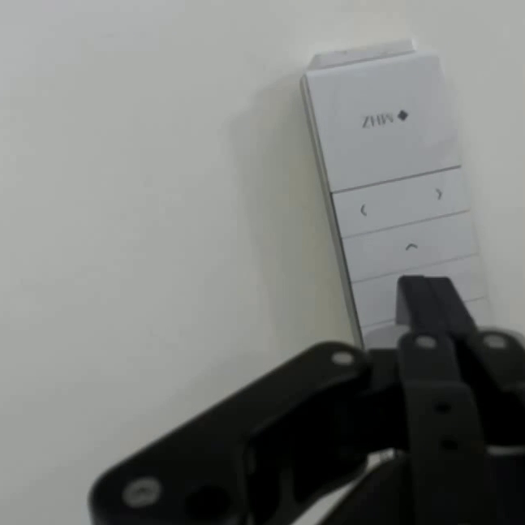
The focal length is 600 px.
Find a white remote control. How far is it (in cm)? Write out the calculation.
Location: (381, 121)
Opposite edges: (327, 206), (463, 177)
Size in pixels = √((463 − 327)² + (206 − 177)²) = 139 px
Real size ≈ 4.3 cm
Depth = focal length × real size ÷ size in pixels = 600 × 4.3 ÷ 139 = 18.6 cm
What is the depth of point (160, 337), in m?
0.185
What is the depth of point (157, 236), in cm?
18.4
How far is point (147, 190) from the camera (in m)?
0.184
